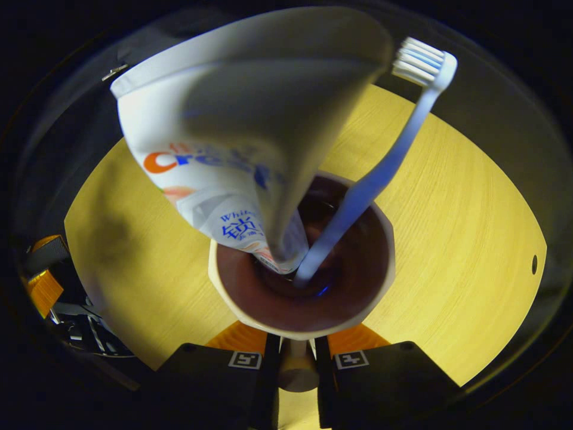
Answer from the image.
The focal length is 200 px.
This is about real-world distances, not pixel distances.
How far does the spot at pixel (393, 203) sit from the spot at pixel (207, 272)? Roughly is fine. Tell me briefly. Answer: approx 0.23 meters
Which of the two, the spot at pixel (166, 293) or the spot at pixel (434, 141), is further from the camera? Tell me briefly. Answer: The spot at pixel (434, 141) is farther.
Distance of the spot at pixel (434, 141) relative to the spot at pixel (401, 328)? Roughly is fine. Tell me briefly. Answer: roughly 0.32 meters
